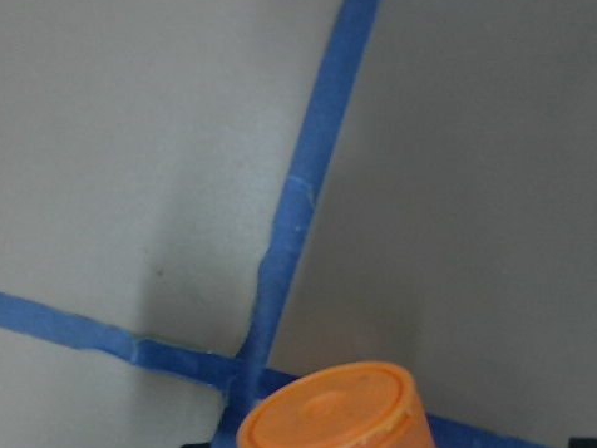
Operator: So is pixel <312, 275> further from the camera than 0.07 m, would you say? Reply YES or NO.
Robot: YES
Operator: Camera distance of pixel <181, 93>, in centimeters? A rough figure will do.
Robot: Roughly 16 cm.
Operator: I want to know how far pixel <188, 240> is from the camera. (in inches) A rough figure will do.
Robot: 6 in.
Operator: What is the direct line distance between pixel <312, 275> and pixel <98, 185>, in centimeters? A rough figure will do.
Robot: Close to 6 cm.
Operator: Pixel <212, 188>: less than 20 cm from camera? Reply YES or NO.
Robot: YES
